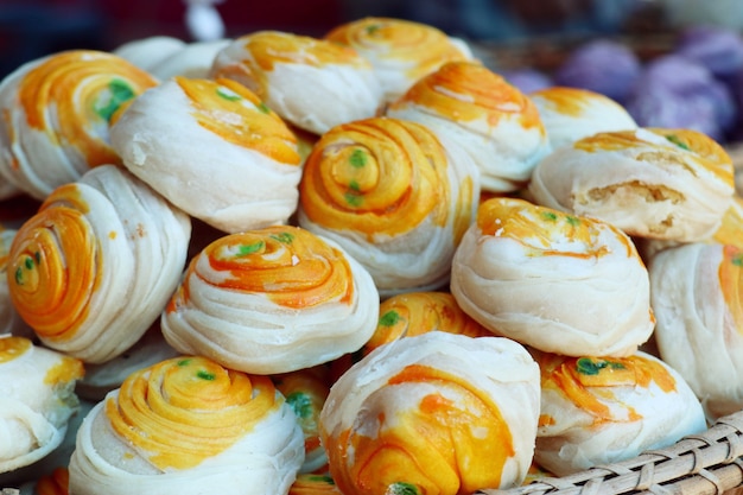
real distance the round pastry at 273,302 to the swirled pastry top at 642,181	15.4 centimetres
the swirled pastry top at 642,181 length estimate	7.8 centimetres
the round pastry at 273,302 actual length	7.5 centimetres
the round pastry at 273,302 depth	50.4 centimetres
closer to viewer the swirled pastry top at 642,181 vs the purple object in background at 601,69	the swirled pastry top
